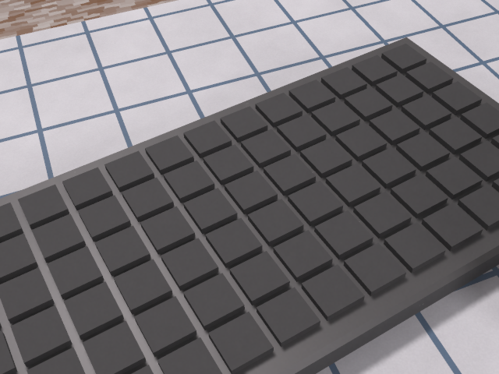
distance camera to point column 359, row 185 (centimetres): 25.0
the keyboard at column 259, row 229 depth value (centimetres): 23.5
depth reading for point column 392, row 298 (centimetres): 21.7
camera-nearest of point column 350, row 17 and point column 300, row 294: point column 300, row 294
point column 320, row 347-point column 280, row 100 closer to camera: point column 320, row 347
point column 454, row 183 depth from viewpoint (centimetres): 24.9
